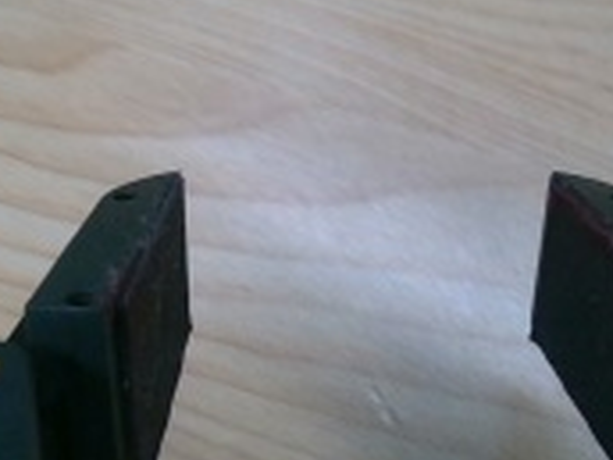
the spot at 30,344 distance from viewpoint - 7.2 cm
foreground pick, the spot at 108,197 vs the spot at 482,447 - the spot at 108,197
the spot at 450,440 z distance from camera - 13.2 cm
